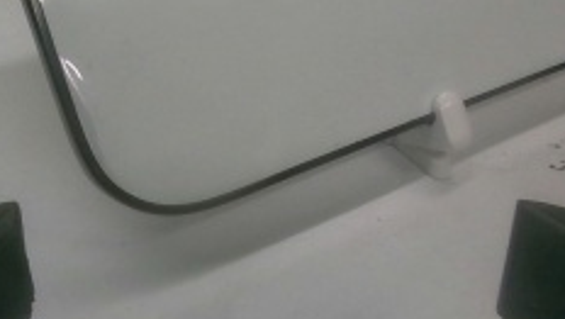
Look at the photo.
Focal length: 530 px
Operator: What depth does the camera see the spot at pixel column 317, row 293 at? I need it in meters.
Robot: It's roughly 0.179 meters from the lens.
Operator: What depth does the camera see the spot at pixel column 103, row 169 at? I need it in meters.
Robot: It's roughly 0.150 meters from the lens.
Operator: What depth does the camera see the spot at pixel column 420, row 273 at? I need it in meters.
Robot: It's roughly 0.191 meters from the lens.
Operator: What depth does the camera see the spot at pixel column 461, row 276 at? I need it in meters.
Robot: It's roughly 0.193 meters from the lens.
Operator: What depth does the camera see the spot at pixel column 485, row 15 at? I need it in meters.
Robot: It's roughly 0.230 meters from the lens.
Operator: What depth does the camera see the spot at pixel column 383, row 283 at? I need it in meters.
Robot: It's roughly 0.186 meters from the lens.
